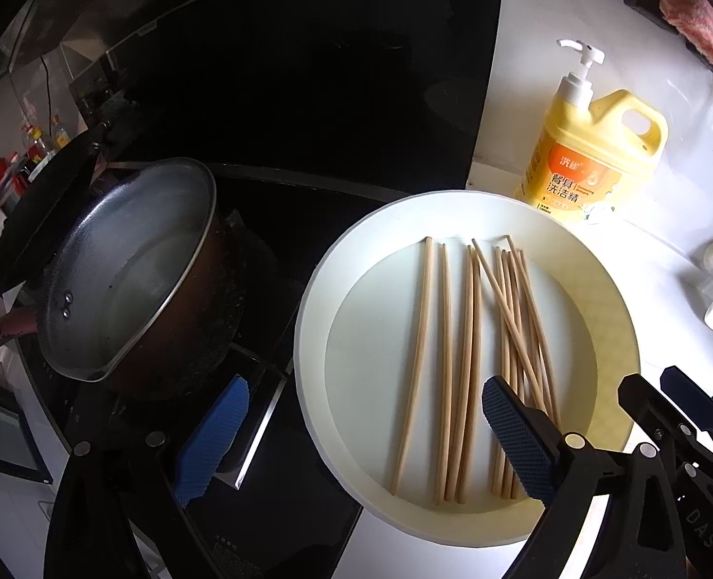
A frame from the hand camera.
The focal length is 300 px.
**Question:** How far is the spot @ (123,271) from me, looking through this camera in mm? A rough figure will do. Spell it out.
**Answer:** Two hundred forty-seven millimetres.

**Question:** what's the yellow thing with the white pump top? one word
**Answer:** Bottle

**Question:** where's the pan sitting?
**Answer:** The pan is on the black stovetop.

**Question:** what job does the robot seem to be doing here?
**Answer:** It looks like it's washing or picking up chopsticks.

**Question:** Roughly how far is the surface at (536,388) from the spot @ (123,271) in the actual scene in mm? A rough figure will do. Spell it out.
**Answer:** Four hundred thirteen millimetres.

